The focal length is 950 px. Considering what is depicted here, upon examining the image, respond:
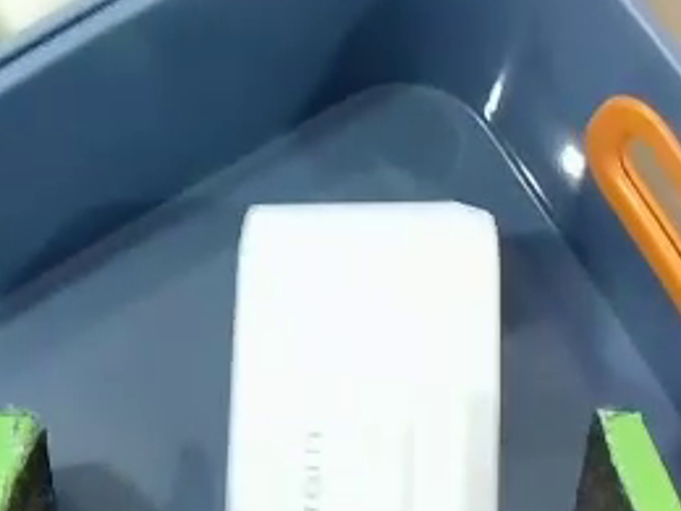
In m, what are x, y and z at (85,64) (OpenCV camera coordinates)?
(-0.049, -0.036, 0.175)

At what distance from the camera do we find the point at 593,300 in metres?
0.241

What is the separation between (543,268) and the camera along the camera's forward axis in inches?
9.59

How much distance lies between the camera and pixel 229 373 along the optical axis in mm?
240

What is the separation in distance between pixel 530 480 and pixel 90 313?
0.395 ft

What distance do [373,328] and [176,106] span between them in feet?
0.249

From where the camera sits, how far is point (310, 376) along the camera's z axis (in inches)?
6.60

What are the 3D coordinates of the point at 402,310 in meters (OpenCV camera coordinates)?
(0.011, 0.010, 0.170)

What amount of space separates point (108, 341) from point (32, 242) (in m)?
0.033

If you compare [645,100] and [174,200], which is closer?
[645,100]

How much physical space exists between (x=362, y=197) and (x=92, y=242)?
0.072 metres

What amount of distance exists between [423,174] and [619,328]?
6.5cm

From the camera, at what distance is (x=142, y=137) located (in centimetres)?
21.3

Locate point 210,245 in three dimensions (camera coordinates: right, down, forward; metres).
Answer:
(-0.034, -0.003, 0.247)

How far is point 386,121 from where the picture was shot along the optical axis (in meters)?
0.253

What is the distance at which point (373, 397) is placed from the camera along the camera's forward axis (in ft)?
0.546

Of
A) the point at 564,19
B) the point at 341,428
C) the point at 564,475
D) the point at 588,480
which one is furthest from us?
the point at 564,475

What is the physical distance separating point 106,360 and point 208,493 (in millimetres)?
43

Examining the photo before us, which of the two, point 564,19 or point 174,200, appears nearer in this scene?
point 564,19

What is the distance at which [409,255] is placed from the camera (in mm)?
173

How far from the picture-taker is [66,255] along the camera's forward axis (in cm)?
24.5

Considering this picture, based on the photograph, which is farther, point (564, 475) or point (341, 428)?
point (564, 475)

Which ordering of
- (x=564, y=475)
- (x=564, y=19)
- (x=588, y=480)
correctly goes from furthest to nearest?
(x=564, y=475) → (x=564, y=19) → (x=588, y=480)
